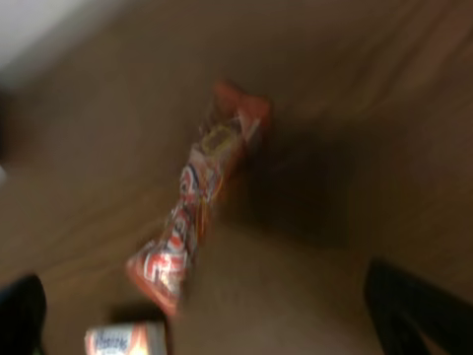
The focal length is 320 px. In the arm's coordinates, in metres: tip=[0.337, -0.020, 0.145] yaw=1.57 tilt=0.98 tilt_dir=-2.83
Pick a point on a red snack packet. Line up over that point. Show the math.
Red snack packet: pixel (235, 126)
Going straight down, the gripper lands at: (287, 321)
Gap right in the picture: about -0.023 m
Gap up in the picture: about 0.153 m
Picture right, in the arm's axes = (cos(yaw), sin(yaw)) = (cos(1.57), sin(1.57)) = (0.001, 1.000)
Picture up, in the arm's axes = (-sin(yaw), cos(yaw)) = (-1.000, 0.001)
Move = gap right * picture right + gap up * picture up = -0.023 * (0.001, 1.000) + 0.153 * (-1.000, 0.001) = (-0.153, -0.023) m
New position = tip + move = (0.337, -0.020) + (-0.153, -0.023) = (0.184, -0.043) m
Length of the move = sqrt((-0.153)^2 + (-0.023)^2) = 0.155 m
Lined up to begin with (within 0.02 m)? 0.155 >= 0.02, so no
